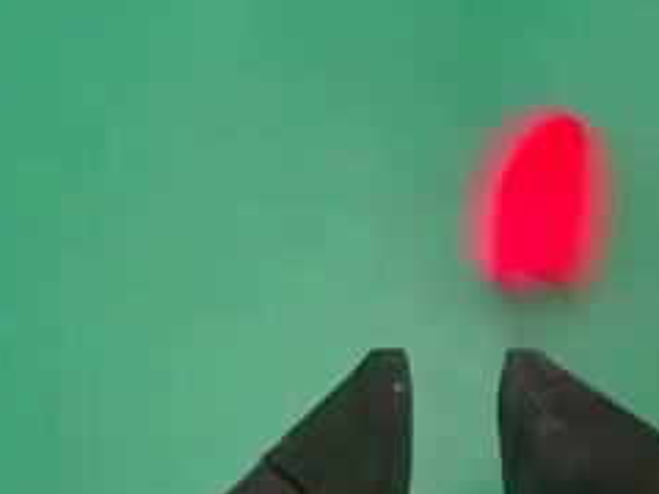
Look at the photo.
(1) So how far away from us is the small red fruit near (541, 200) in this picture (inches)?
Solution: 6.9 inches
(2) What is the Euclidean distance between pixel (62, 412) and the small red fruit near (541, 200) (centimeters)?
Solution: 11.4 centimeters
